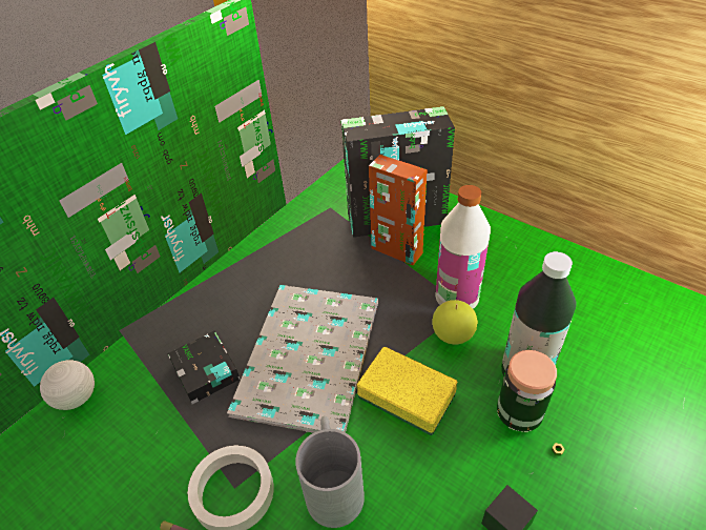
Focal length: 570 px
Input: How far away from the viewer does the block seen at x=509, y=512 sit?
Output: 63.2 centimeters, roughly.
Input: camera to the ball seen at x=66, y=385 distance pls
Output: Depth: 75.8 centimeters.
Input: which one is more distant pixel x=351, y=226 or the book seen at x=306, y=360
Output: The more distant is pixel x=351, y=226.
